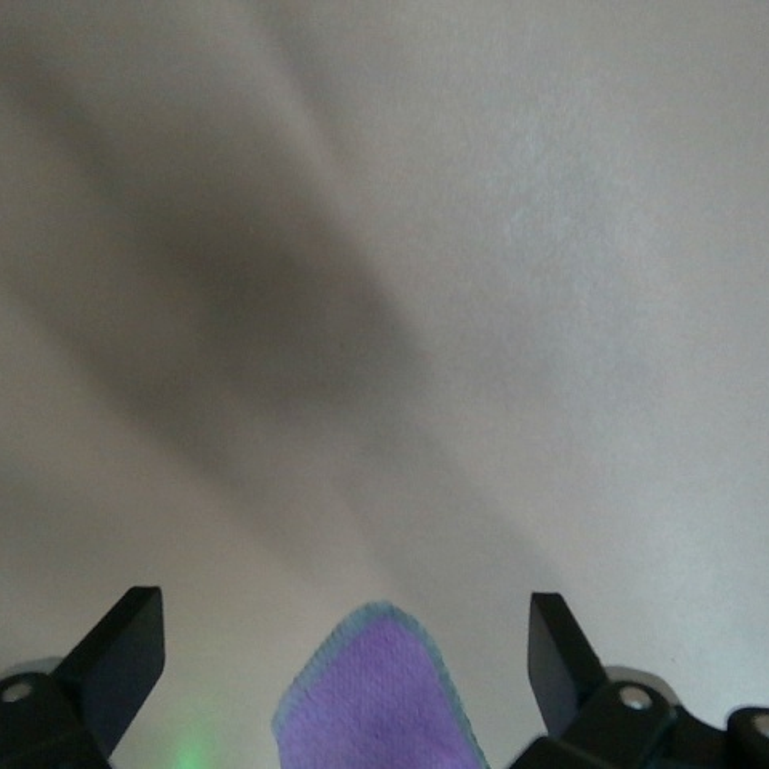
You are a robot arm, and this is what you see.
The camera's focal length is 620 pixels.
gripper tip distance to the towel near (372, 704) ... 21 millimetres.
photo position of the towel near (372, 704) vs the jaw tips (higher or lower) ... Lower.
